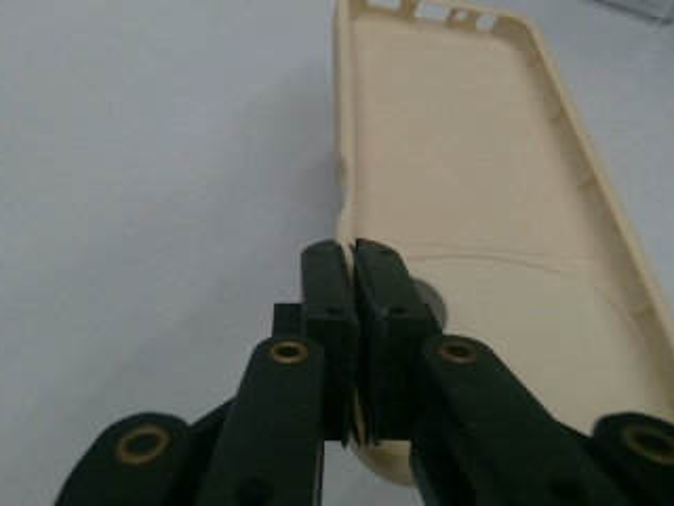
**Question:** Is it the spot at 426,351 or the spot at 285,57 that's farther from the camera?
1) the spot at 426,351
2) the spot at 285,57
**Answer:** 2) the spot at 285,57

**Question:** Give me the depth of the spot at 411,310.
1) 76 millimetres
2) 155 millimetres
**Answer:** 1) 76 millimetres

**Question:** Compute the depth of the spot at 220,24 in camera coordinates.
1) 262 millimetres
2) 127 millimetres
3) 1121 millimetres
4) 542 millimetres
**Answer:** 1) 262 millimetres

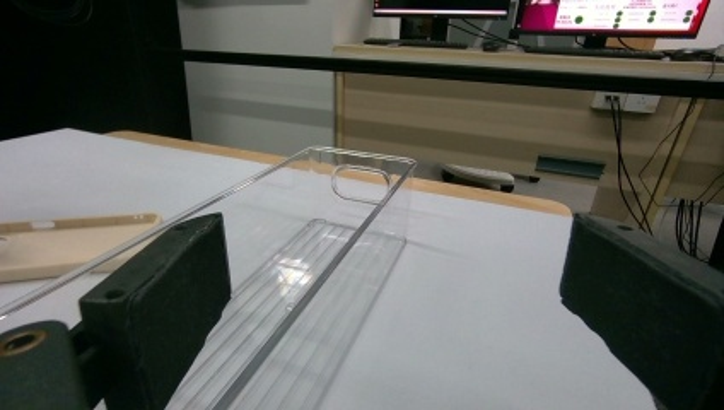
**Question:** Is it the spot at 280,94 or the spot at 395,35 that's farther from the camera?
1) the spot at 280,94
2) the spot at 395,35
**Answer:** 2) the spot at 395,35

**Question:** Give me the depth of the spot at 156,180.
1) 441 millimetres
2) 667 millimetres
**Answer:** 1) 441 millimetres

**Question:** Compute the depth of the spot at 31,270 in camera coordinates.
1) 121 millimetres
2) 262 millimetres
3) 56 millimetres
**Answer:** 2) 262 millimetres

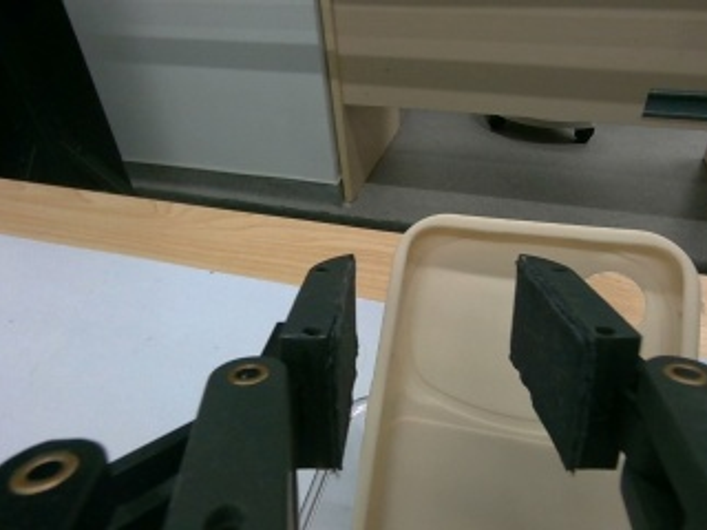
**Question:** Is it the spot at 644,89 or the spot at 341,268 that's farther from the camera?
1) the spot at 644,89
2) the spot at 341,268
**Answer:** 1) the spot at 644,89

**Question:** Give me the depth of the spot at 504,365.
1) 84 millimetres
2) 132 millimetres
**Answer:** 2) 132 millimetres

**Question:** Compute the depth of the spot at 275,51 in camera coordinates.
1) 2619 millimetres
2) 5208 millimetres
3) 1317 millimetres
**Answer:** 3) 1317 millimetres

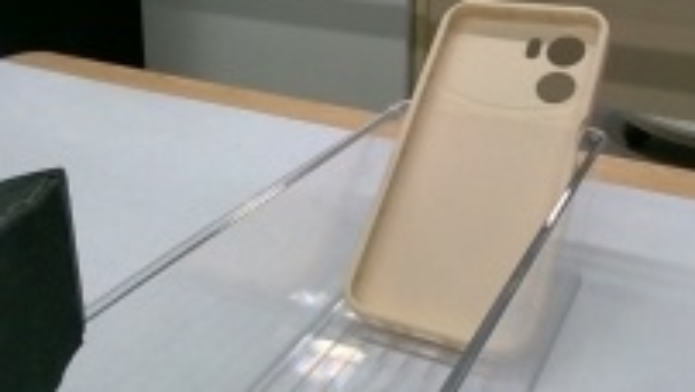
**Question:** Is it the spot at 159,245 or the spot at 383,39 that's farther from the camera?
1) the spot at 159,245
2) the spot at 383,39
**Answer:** 2) the spot at 383,39

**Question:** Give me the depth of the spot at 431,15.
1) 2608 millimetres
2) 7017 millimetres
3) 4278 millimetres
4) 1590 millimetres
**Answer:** 4) 1590 millimetres

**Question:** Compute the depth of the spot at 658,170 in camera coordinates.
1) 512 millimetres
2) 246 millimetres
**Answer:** 1) 512 millimetres

